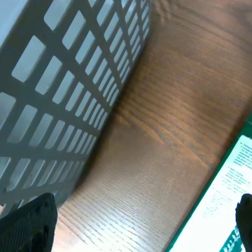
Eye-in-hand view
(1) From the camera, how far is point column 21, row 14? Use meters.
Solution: 0.116 meters
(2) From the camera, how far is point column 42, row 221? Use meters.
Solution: 0.092 meters
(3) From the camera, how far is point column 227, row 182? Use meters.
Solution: 0.279 meters
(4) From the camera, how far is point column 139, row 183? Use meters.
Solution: 0.337 meters
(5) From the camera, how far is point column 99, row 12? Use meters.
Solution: 0.183 meters
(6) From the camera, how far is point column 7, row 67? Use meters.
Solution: 0.123 meters
